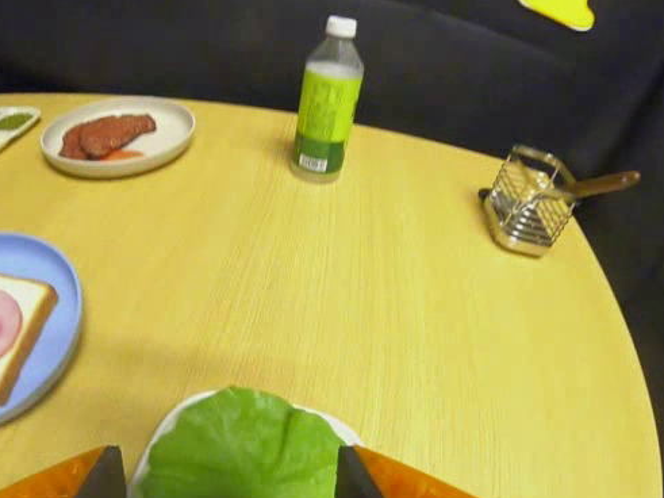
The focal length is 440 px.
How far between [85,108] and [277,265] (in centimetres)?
41.9

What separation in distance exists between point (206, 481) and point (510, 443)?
22.8 cm

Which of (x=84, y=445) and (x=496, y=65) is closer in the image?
(x=84, y=445)

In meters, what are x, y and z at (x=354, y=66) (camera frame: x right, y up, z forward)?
(0.033, 0.220, 0.436)

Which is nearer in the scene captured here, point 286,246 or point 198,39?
point 286,246

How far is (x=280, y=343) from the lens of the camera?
33.0 cm

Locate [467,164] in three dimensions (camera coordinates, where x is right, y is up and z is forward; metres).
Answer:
(0.213, 0.150, 0.658)

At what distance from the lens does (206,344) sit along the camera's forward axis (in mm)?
315

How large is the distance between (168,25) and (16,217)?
44.2cm

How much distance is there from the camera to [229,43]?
0.629 m

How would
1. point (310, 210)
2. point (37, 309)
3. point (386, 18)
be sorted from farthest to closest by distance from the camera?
1. point (386, 18)
2. point (310, 210)
3. point (37, 309)

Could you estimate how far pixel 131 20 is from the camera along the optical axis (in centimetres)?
58.5

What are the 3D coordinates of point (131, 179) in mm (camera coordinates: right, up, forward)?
(-225, 96, 466)

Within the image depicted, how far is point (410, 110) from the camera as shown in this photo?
2.369ft

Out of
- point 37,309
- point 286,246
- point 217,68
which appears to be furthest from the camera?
point 217,68

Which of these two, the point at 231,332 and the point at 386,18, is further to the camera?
the point at 386,18

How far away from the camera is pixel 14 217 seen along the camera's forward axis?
0.385 m

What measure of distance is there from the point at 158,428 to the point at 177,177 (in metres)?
0.335

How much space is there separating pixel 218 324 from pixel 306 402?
3.92 inches

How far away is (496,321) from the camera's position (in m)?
0.397

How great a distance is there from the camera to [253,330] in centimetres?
33.4

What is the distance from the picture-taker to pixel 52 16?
1.842ft

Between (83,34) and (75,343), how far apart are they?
65.4cm
